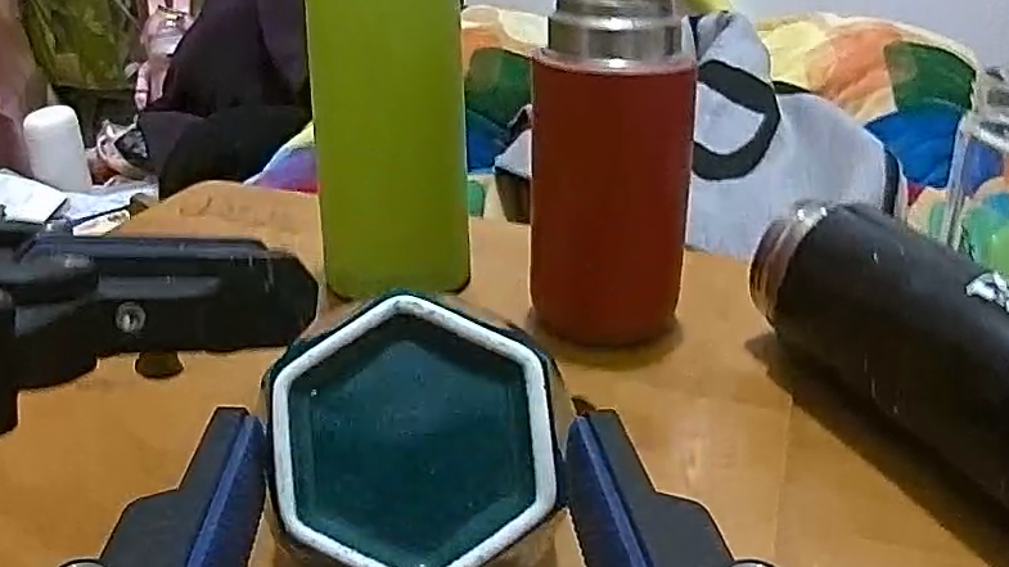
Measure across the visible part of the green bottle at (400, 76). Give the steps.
Actual span ≈ 6.0 cm
Opposite edges: (311, 81), (461, 73)
Span in the image = √((461 − 311)² + (81 − 73)²) = 150 px
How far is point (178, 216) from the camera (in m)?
0.446
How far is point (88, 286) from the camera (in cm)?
11.7
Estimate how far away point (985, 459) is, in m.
0.179
